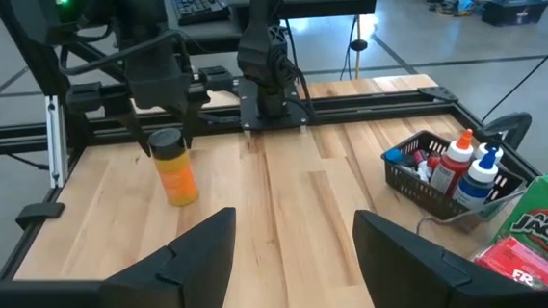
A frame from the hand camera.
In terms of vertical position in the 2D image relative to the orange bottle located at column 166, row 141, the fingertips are further down.
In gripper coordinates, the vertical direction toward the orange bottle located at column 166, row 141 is down.
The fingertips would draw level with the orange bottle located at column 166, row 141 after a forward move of 294 mm.
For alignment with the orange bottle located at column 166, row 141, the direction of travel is left.
